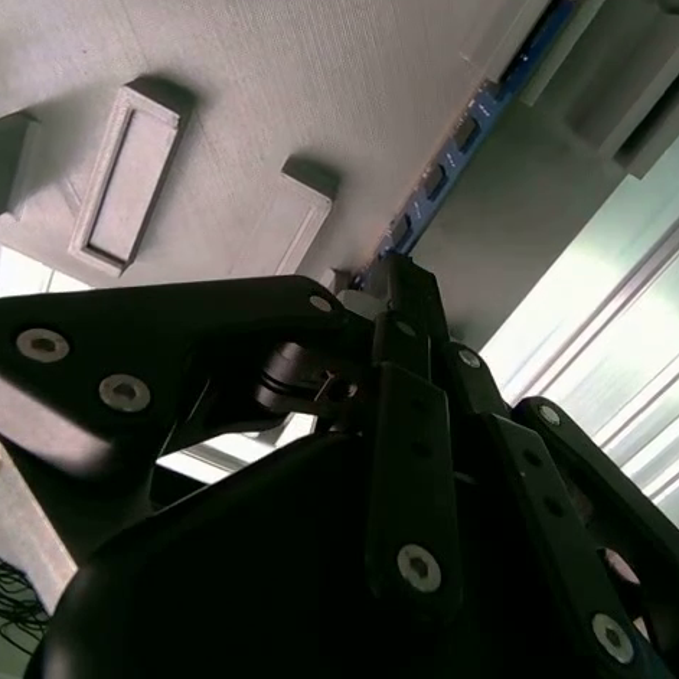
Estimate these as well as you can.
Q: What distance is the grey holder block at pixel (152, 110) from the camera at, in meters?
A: approx. 0.153 meters
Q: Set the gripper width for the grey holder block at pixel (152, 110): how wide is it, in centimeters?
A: approx. 1.8 centimeters
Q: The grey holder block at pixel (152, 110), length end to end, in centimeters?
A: approx. 5.9 centimeters
